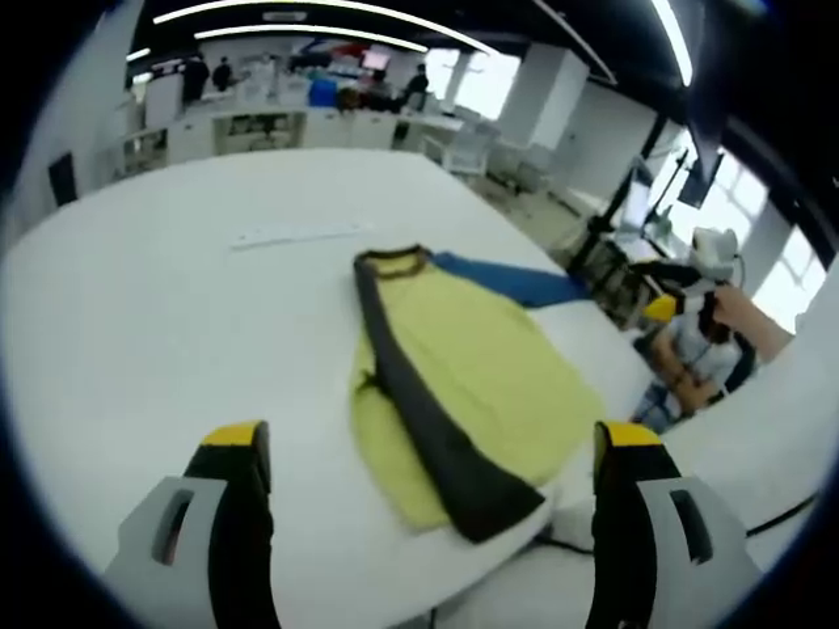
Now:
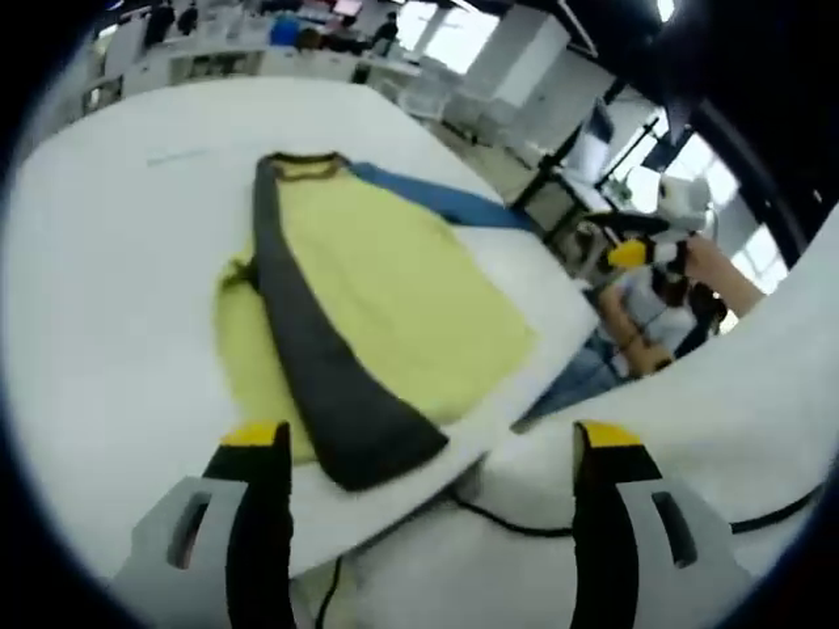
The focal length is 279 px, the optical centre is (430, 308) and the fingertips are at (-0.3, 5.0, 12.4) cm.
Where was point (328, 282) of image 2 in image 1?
[439, 379]
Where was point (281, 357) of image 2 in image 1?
[417, 450]
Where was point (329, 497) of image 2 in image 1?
[458, 548]
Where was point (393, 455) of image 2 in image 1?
[504, 512]
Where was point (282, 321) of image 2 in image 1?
[414, 421]
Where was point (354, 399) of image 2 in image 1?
[471, 472]
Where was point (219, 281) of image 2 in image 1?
[351, 388]
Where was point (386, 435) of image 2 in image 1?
[497, 498]
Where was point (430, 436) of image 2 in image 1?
[530, 496]
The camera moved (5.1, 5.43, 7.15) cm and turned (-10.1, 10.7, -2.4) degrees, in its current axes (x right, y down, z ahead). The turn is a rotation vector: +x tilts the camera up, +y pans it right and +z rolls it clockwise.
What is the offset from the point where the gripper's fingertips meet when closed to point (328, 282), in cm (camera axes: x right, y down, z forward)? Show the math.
In image 1: (439, 379)
Lens distortion: too large to triangulate
Depth ≈ 27.6 cm
Right of the camera ≈ -10.6 cm
Down from the camera ≈ -2.7 cm
From the fingertips = (right, down, depth) − fingertips = (-10.6, -2.7, 27.6) − (-0.3, 5.0, 12.4) = (-10.3, -7.7, 15.2) cm
Is that point where the fingertips would close? no
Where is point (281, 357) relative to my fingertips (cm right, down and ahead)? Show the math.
In image 1: (417, 450)
Lens distortion: too large to triangulate
Depth ≈ 19.7 cm
Right of the camera ≈ -11.9 cm
Down from the camera ≈ 3.9 cm
From the fingertips = (right, down, depth) − fingertips = (-11.9, 3.9, 19.7) − (-0.3, 5.0, 12.4) = (-11.6, -1.1, 7.3) cm
Is that point where the fingertips would close? no
